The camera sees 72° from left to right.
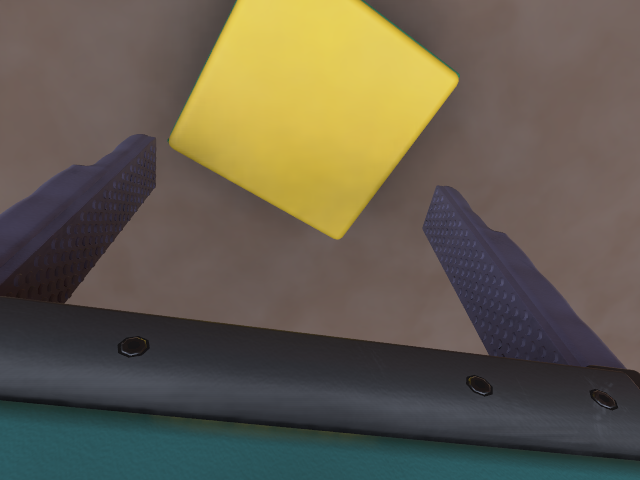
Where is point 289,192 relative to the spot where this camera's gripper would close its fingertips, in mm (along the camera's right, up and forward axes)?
(-4, -2, 9)

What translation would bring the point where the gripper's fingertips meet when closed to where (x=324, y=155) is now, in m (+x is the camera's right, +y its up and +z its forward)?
(0.013, 0.014, 0.000)

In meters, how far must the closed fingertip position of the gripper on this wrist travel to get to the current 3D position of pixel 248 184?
0.025

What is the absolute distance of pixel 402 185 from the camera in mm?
284

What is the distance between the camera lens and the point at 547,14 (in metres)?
0.239

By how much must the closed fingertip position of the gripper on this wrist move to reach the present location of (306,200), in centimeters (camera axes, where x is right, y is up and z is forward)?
(0.4, -0.6, 1.1)

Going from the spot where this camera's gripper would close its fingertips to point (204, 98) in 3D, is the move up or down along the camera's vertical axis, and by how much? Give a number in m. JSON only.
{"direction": "up", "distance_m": 0.036}

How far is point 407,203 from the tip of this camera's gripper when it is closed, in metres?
0.108

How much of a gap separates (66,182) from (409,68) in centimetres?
14.1

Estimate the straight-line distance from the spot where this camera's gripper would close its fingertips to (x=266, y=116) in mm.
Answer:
34

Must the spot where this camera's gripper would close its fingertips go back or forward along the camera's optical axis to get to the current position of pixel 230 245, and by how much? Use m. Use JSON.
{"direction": "forward", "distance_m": 0.093}

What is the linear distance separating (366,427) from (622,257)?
0.329m

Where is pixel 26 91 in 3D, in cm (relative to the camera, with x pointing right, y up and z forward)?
(-16.5, 8.4, 24.7)

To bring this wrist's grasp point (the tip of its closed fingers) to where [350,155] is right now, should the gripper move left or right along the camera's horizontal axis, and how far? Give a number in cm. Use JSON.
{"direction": "right", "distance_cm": 2.5}

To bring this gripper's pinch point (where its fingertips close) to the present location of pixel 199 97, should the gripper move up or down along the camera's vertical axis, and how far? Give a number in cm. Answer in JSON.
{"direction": "up", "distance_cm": 3.7}

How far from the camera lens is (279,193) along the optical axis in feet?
0.706

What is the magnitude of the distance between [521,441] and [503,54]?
0.237 metres

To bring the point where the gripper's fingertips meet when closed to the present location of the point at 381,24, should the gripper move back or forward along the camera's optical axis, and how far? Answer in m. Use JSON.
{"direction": "back", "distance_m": 0.025}

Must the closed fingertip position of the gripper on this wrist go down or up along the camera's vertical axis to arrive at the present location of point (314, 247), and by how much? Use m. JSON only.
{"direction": "down", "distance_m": 0.031}

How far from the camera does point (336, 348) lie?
78 millimetres
